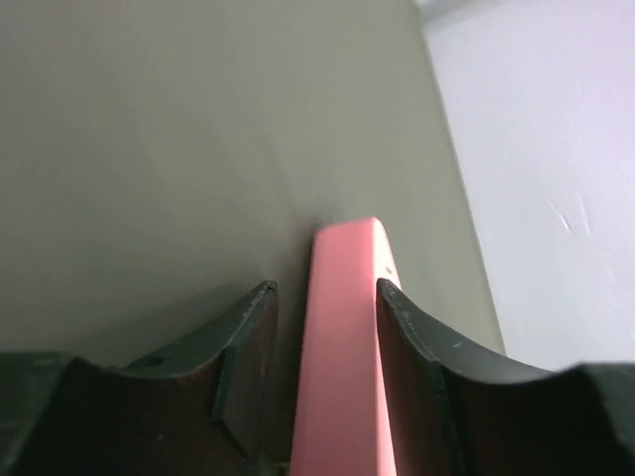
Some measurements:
distance from camera to pixel (80, 198)? Answer in centimetres. Roughly is fine.

Its depth is about 10 cm.

Estimate, in the real 3D scene, the distance from pixel (80, 198) to pixel (147, 128). Answer in centimetres. Roughly is fine.

~3 cm

Of the two, pixel (456, 278) and pixel (353, 148), which is closest to the camera?

Pixel (353, 148) sits closer.

